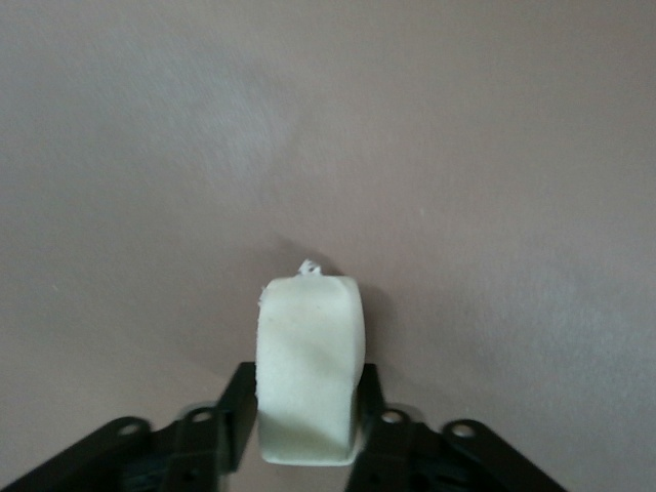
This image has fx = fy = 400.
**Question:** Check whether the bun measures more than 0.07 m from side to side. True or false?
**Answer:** false

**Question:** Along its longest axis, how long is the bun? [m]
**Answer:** 0.074

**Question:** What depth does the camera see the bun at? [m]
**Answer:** 0.133

